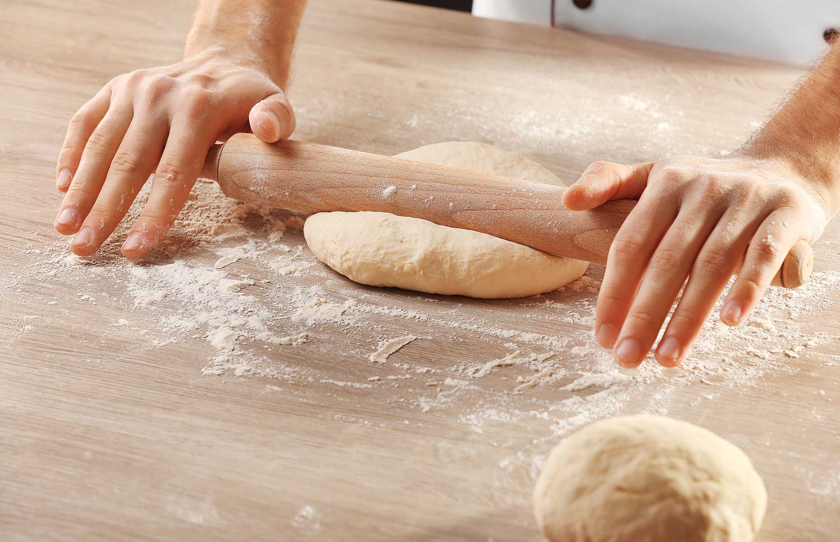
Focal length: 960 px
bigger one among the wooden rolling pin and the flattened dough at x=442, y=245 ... the wooden rolling pin
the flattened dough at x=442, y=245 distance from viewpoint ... 62.1 centimeters
